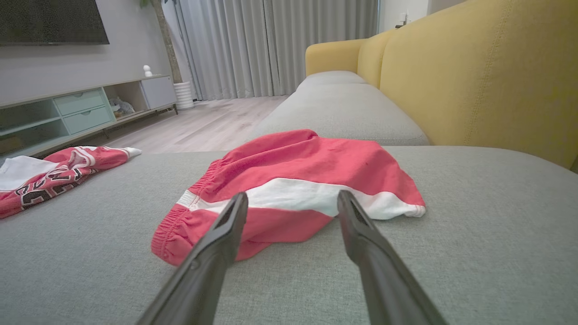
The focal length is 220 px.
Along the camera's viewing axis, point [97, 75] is 222.0 cm out.
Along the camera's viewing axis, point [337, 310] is 17.1 cm out.
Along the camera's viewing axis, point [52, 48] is 180.7 cm out.
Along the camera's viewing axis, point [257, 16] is 320.3 cm out.
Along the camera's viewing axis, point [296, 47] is 332.0 cm out.
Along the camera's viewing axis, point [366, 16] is 300.8 cm out.
